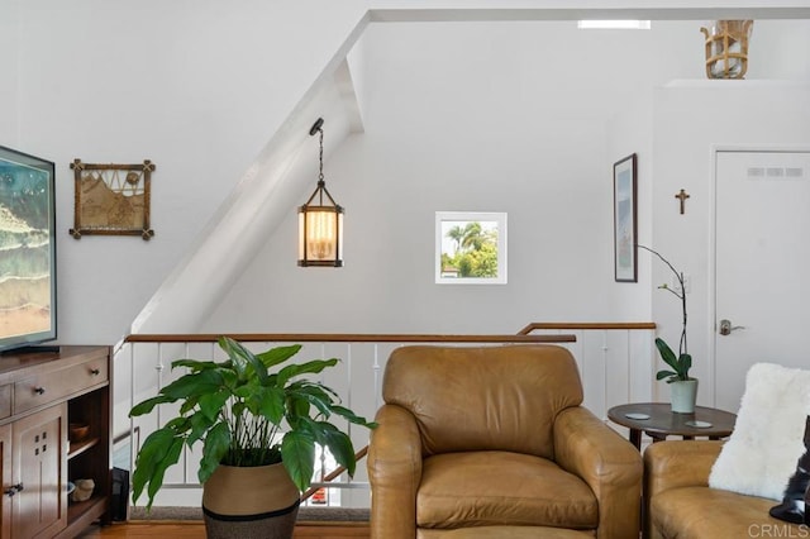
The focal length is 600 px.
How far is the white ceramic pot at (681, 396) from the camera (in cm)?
306.2
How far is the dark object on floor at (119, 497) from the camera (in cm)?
293.2
